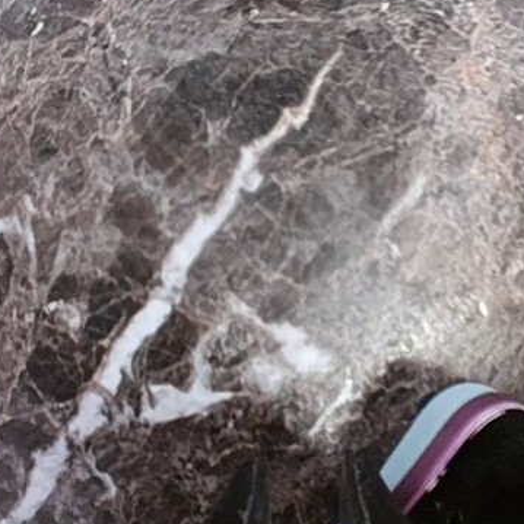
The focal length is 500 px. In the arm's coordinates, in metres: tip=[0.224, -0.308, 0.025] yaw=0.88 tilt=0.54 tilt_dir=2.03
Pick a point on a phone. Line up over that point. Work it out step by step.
Phone: at (496, 485)
Spot straight below the gripper: (291, 453)
Gap right in the image ~ 0.043 m
Gap up in the image ~ -0.008 m
Image right, in the arm's axes = (cos(yaw), sin(yaw)) = (cos(0.88), sin(0.88)) = (0.637, 0.771)
Image up, in the arm's axes = (-sin(yaw), cos(yaw)) = (-0.771, 0.637)
Move = gap right * image right + gap up * image up = 0.043 * (0.637, 0.771) + (-0.008) * (-0.771, 0.637) = (0.034, 0.028) m
New position = tip + move = (0.224, -0.308) + (0.034, 0.028) = (0.258, -0.280) m
Length of the move = sqrt(0.034**2 + 0.028**2) = 0.044 m
Lined up to begin with (within 0.02 m)? 0.044 >= 0.02, so no
